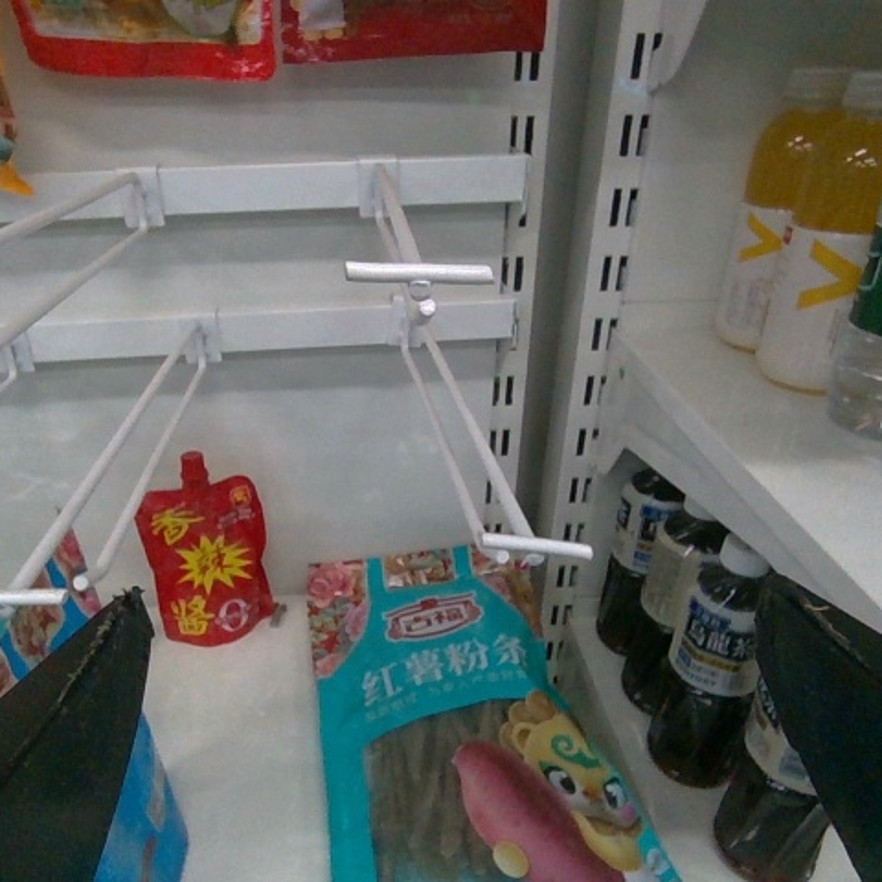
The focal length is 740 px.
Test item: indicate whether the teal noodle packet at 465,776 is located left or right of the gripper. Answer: Right
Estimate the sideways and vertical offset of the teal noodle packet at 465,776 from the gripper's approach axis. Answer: 44 mm to the right, 327 mm down
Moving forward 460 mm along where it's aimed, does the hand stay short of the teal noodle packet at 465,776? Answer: Nope
